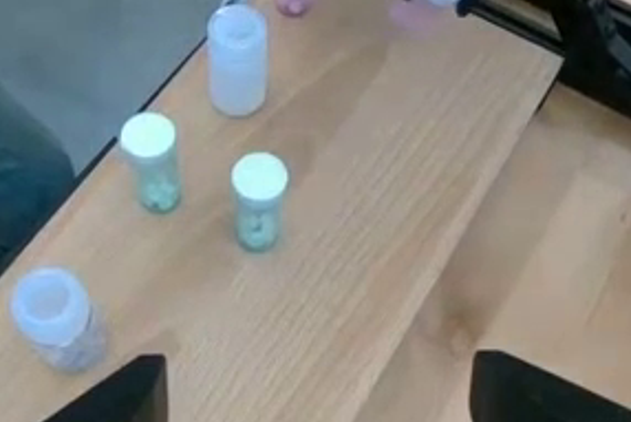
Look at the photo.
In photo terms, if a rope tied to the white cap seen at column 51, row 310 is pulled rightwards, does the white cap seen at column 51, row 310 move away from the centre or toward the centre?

toward the centre

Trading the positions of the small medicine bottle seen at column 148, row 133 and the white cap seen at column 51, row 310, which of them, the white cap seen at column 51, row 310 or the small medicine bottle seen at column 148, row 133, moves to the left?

the small medicine bottle

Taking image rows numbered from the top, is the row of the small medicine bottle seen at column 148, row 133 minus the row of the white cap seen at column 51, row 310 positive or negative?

negative

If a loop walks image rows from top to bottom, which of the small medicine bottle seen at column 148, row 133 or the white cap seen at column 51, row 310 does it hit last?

the white cap

